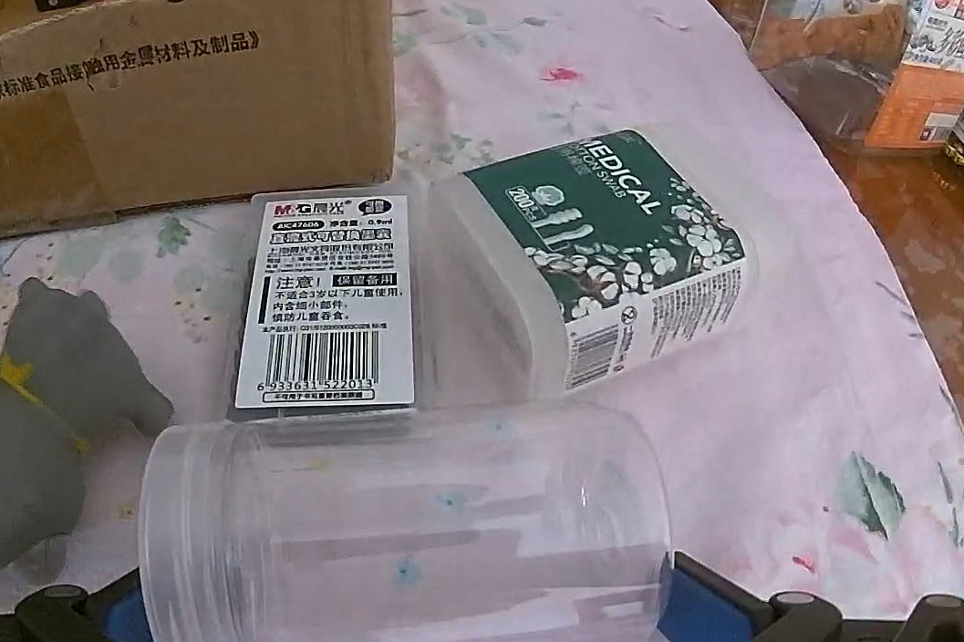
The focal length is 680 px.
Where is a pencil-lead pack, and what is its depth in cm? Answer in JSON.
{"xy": [328, 299], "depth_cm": 18.1}
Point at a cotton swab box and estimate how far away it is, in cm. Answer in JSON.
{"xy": [601, 255], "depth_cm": 15.0}
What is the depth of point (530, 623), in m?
0.12
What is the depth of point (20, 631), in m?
0.08
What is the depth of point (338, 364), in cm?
17.0
